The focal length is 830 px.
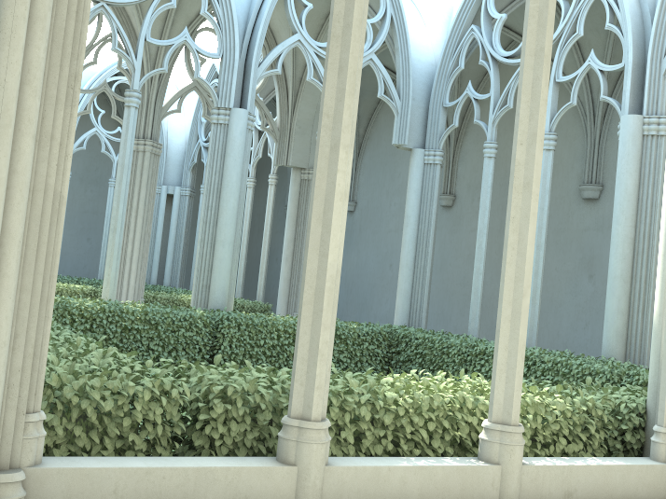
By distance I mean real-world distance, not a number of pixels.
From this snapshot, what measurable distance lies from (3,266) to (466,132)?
1841cm

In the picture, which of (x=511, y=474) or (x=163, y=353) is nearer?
(x=511, y=474)

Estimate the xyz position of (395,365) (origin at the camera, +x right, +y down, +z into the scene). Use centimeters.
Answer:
(98, 183, 1327)

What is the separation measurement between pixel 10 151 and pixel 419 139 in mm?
12221

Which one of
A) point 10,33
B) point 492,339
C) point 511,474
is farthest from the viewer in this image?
point 492,339

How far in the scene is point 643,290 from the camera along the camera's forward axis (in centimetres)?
1067

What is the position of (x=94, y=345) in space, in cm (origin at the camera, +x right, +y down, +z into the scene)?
(-147, 59, 502)

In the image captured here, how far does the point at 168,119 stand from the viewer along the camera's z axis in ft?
87.1

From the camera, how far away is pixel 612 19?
11.7m

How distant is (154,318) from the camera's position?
11.3 m

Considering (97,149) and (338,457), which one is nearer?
(338,457)

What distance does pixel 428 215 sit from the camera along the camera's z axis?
48.2 ft

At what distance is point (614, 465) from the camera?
5.11 metres

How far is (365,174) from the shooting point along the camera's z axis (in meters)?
24.6

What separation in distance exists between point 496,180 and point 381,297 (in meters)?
5.21

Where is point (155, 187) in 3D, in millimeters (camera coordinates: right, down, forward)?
(-3726, -1291, 17130)

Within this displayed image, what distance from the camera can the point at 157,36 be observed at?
16.6 meters

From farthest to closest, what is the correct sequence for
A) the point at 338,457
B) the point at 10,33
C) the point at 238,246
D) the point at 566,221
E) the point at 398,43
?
the point at 566,221
the point at 398,43
the point at 238,246
the point at 338,457
the point at 10,33

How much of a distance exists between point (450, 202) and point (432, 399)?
638 inches

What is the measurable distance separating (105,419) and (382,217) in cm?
1977

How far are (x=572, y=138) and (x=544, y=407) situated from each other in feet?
43.6

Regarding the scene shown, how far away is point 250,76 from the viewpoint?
13.0 metres
